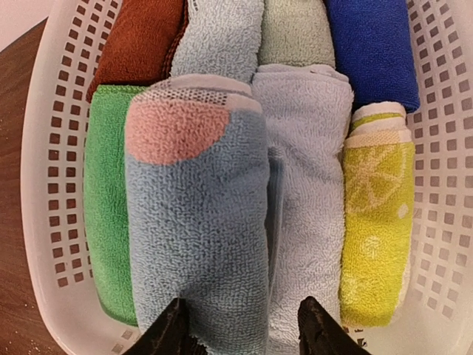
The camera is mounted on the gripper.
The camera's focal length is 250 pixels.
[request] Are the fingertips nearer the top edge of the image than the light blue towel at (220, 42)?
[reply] No.
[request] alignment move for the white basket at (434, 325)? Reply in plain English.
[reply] Relative to where the gripper currently aims, the white basket lies 0.109 m to the right and 0.029 m down.
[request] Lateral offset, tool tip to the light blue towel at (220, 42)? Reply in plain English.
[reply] The sideways correction needed to align the end effector with the light blue towel at (220, 42) is 0.013 m to the left.
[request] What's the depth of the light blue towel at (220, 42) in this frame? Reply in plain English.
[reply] The camera sees the light blue towel at (220, 42) at a depth of 0.127 m.
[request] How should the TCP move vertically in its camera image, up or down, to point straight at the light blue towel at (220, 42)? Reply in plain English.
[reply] To aim directly at the light blue towel at (220, 42), the end effector must shift, in its own camera frame, up.
